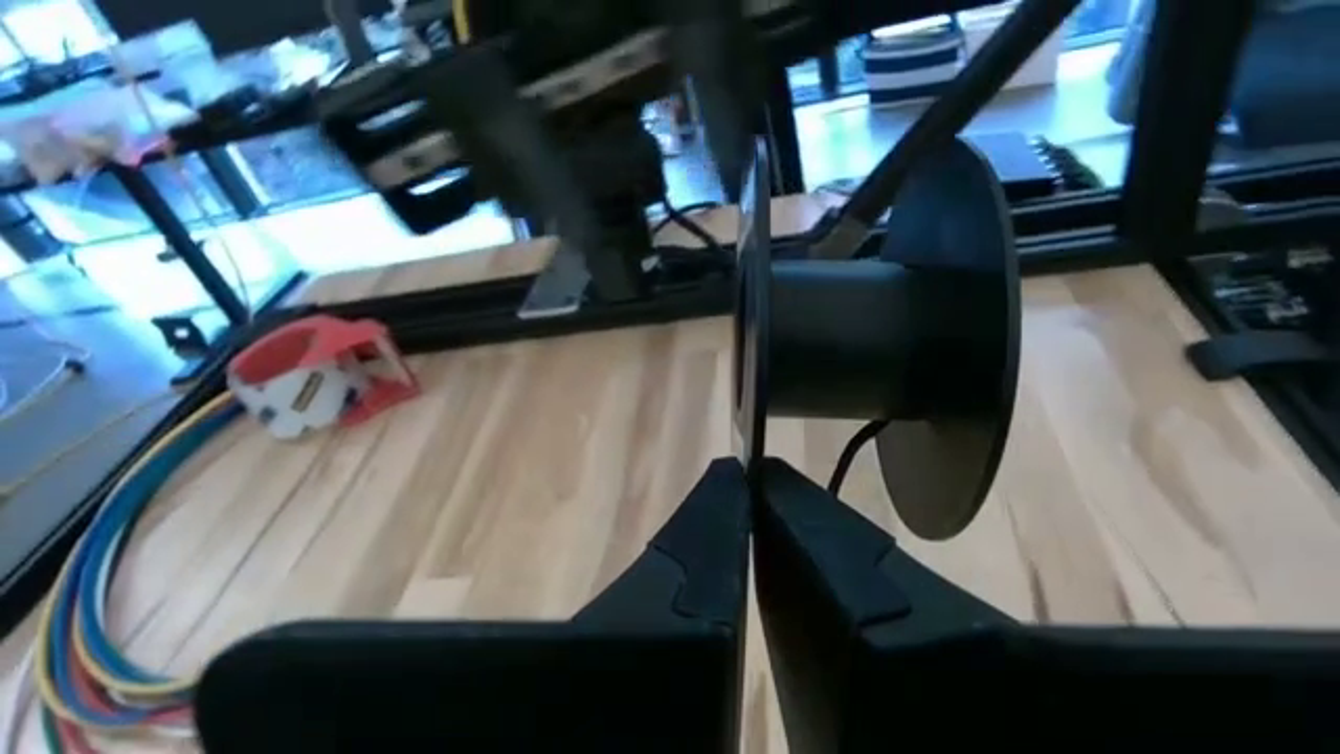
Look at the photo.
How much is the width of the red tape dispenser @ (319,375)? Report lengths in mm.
Approximately 120 mm.
